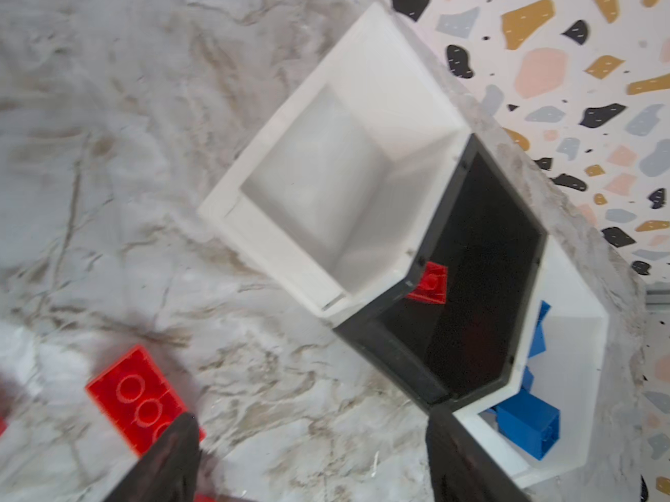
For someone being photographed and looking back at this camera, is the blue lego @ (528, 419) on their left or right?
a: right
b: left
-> b
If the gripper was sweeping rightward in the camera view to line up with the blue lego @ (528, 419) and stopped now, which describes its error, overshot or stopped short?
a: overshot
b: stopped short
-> b
